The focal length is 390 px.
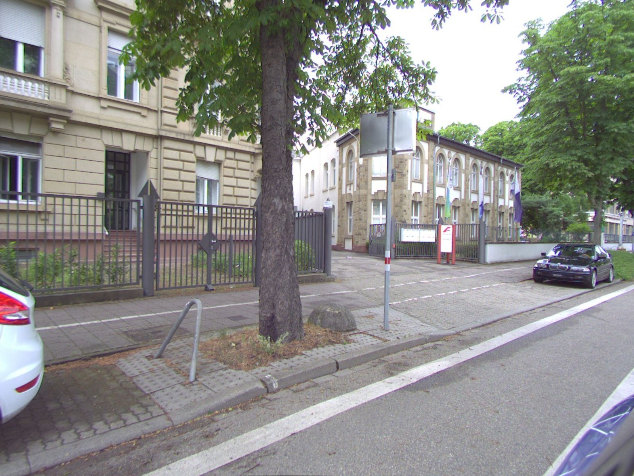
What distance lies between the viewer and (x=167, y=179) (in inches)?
554

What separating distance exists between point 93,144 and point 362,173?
16759 millimetres

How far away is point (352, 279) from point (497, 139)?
4221cm

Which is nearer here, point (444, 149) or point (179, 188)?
point (179, 188)

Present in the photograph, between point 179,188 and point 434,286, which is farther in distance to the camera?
point 179,188

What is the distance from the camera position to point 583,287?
13036 millimetres

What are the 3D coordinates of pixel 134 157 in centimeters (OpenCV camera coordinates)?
(-720, -306, 1503)

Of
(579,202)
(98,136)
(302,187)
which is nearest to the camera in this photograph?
(98,136)

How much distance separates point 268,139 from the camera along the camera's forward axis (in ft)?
15.5

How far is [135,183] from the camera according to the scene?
49.2 feet

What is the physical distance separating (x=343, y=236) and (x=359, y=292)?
18960 millimetres

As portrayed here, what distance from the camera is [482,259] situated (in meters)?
19.7

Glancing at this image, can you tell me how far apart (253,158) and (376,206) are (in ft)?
37.7

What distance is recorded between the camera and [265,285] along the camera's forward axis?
5.05m

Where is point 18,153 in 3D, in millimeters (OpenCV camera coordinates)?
(-8956, -2441, 11118)

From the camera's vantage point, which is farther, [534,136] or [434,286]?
[534,136]

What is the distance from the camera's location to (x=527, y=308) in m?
9.17

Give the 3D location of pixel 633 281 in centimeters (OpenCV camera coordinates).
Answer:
(1177, 155, 1564)

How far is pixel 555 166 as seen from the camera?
19234 millimetres

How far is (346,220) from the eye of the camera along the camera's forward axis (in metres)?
28.3

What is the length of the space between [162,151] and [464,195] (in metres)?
24.1

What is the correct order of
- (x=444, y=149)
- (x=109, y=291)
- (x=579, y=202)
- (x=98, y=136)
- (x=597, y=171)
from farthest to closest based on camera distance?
(x=579, y=202), (x=444, y=149), (x=597, y=171), (x=98, y=136), (x=109, y=291)

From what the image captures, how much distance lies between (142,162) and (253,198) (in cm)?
475
